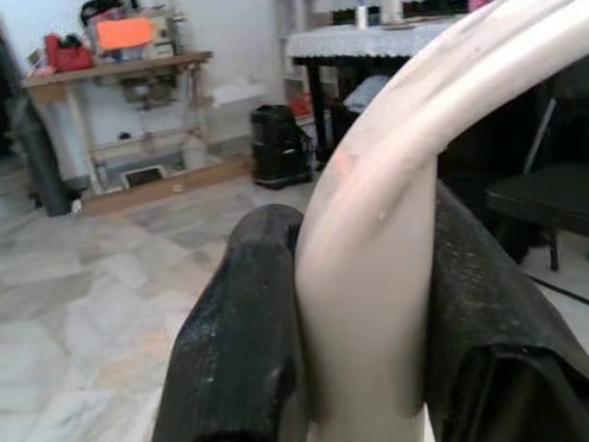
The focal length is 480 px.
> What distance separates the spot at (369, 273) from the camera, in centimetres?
approximately 6 centimetres
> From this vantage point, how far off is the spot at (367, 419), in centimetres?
approximately 8 centimetres
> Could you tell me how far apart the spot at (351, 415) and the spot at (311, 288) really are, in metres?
approximately 0.02 metres
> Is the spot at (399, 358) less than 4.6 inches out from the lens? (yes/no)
yes
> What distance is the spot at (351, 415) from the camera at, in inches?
approximately 3 inches
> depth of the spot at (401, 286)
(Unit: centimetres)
approximately 7 centimetres
